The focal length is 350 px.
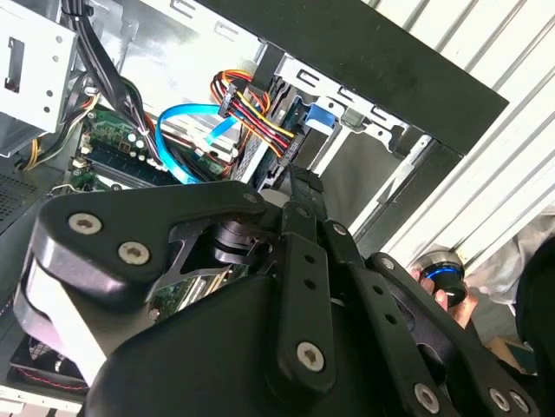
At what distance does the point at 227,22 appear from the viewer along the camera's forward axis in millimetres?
162

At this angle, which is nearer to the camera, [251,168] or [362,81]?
[362,81]

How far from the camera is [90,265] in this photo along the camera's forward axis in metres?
0.064

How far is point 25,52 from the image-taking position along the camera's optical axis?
0.174 metres

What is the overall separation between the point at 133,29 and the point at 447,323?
28.2 centimetres

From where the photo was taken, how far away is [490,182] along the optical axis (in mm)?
415

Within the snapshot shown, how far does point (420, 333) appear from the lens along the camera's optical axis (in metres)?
0.102

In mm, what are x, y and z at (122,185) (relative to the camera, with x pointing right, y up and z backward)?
(-170, 24, -381)

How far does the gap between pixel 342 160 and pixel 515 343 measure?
2.275 metres

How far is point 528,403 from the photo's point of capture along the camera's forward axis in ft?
0.263

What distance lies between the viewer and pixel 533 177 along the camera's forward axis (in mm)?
412

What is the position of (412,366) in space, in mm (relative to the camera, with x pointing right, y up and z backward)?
(29, -33, -72)

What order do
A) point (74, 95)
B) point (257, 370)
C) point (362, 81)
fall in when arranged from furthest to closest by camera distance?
1. point (74, 95)
2. point (362, 81)
3. point (257, 370)

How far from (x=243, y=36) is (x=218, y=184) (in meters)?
0.094

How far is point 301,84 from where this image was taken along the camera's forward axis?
0.181 meters

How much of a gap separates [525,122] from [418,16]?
17.6 cm

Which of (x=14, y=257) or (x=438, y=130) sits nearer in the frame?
(x=438, y=130)

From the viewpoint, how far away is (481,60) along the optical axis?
33.9 centimetres

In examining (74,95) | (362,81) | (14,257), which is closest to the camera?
(362,81)

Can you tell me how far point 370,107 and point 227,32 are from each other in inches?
3.30

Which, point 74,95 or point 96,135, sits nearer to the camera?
point 74,95

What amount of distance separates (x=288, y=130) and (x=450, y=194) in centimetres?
29.8

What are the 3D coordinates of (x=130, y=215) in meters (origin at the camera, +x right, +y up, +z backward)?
(-0.033, -0.002, -0.079)
